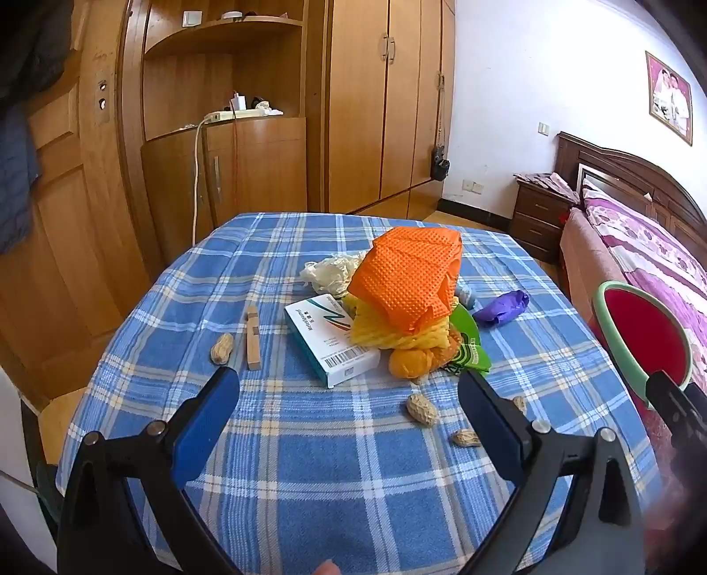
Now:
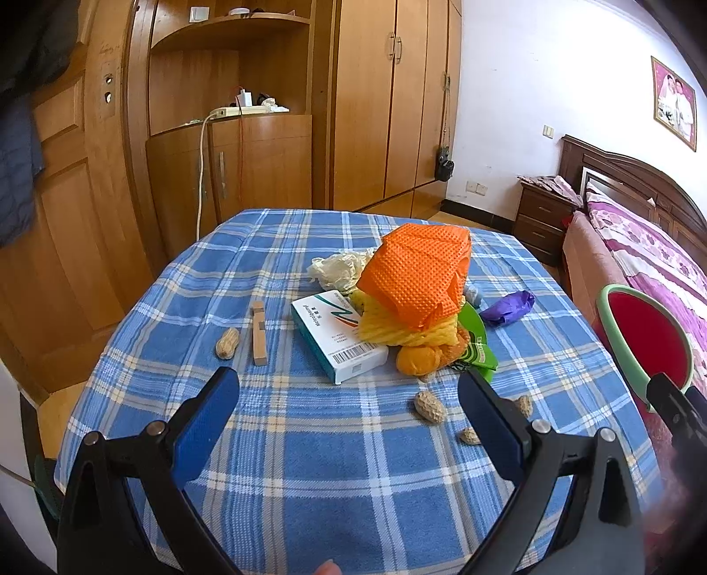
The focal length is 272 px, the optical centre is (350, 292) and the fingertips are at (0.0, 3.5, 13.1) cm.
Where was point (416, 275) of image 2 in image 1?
[406, 278]
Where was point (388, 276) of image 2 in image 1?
[378, 280]
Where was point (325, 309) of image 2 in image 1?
[318, 313]
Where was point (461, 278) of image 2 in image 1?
[451, 281]
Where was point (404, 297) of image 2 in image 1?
[394, 301]
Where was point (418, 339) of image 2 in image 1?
[409, 342]
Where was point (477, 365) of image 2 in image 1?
[469, 367]
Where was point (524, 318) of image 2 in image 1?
[519, 318]
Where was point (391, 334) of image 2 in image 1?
[383, 337]
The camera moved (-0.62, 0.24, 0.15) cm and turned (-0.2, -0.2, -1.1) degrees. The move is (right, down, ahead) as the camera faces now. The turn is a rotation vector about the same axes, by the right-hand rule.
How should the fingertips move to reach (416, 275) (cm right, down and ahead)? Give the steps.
In image 1: (406, 278)
Lens distortion: small
Corrected for the turn = (406, 278) rotated by (0.2, 0.2, 1.1) degrees = (407, 278)
Shift in x = 407 - 416 = -9 px, too small to triangulate
Depth by eye ≈ 18.4 cm
Right of the camera = (x - centre x) · depth / focal length = (416 - 350) · 18.4 / 272 = 4.5 cm
Down from the camera = (y - centre y) · depth / focal length = (275 - 292) · 18.4 / 272 = -1.1 cm
From the fingertips = (right, down, depth) - fingertips = (4.5, -1.1, 18.4) - (0.0, 3.5, 13.1) = (4.5, -4.6, 5.3) cm
Between the fingers? no
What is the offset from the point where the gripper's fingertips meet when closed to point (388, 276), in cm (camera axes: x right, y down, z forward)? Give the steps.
In image 1: (378, 280)
Lens distortion: small
Corrected for the turn = (378, 280) rotated by (0.2, 0.2, 1.1) degrees = (379, 280)
Shift in x = 379 - 388 = -9 px, too small to triangulate
Depth by eye ≈ 18.8 cm
Right of the camera = (x - centre x) · depth / focal length = (388 - 350) · 18.8 / 272 = 2.6 cm
Down from the camera = (y - centre y) · depth / focal length = (276 - 292) · 18.8 / 272 = -1.1 cm
From the fingertips = (right, down, depth) - fingertips = (2.6, -1.1, 18.8) - (0.0, 3.5, 13.1) = (2.6, -4.6, 5.7) cm
Between the fingers? no
